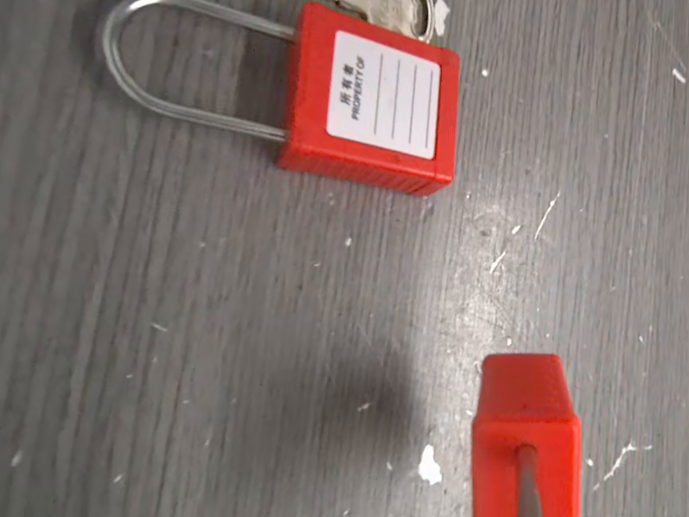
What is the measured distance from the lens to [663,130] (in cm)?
21.9

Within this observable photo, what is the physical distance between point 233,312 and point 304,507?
0.053m

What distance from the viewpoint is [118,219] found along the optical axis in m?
0.165

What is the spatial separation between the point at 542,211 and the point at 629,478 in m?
0.101

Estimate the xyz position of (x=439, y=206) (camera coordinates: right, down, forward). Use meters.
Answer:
(0.032, -0.016, 0.187)

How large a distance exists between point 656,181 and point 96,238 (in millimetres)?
191

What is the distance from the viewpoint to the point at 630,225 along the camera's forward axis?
0.684 feet

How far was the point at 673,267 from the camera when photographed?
213 mm

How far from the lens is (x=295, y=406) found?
170mm

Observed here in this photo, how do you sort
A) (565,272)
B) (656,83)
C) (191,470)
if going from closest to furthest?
(191,470)
(565,272)
(656,83)

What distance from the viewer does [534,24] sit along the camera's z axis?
20.6cm

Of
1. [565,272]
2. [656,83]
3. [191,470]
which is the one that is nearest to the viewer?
[191,470]

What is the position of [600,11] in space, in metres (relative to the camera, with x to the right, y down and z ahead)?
(0.101, -0.093, 0.215)

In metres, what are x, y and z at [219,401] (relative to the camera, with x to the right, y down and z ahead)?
(-0.029, 0.034, 0.165)

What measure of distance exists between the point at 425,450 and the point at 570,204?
0.318ft

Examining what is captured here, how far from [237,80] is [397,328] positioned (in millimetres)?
78

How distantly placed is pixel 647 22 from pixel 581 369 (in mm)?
141

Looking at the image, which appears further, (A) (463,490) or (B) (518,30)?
(B) (518,30)

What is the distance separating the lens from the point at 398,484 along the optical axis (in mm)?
174

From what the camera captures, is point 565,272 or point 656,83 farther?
point 656,83

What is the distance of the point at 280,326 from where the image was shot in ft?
0.561

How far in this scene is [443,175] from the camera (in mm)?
167
